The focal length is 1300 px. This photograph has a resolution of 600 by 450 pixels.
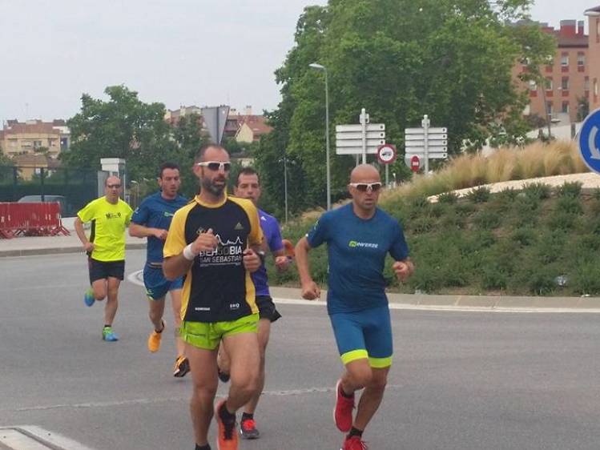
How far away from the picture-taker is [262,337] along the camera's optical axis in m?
8.41

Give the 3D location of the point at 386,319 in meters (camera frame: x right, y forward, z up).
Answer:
(0.51, 7.72, -0.56)

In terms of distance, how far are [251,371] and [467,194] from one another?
17.4 m

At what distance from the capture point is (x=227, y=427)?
23.0ft

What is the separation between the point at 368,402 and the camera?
7.65 meters

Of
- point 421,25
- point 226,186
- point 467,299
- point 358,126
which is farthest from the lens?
point 421,25

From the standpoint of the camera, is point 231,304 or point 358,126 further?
point 358,126

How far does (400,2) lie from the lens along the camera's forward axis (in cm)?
6800

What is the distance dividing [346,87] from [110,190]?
5279cm

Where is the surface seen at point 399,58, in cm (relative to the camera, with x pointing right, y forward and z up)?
(481, 6315, 809)

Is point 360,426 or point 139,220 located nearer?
point 360,426

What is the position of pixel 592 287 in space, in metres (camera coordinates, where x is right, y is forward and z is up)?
(4.02, 17.95, -0.85)

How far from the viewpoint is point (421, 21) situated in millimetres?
68561

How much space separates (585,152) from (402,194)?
1328 centimetres

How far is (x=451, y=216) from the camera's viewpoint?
22843 mm

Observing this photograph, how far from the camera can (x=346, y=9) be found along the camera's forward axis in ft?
228

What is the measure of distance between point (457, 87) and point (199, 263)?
2328 inches

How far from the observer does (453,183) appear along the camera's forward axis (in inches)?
1054

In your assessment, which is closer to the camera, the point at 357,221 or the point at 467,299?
the point at 357,221

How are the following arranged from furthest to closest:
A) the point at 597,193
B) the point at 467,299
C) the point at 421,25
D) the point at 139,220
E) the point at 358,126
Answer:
the point at 421,25
the point at 358,126
the point at 597,193
the point at 467,299
the point at 139,220

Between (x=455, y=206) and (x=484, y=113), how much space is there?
158ft

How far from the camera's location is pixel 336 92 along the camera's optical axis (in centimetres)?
6862

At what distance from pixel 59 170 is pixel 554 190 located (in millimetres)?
30982
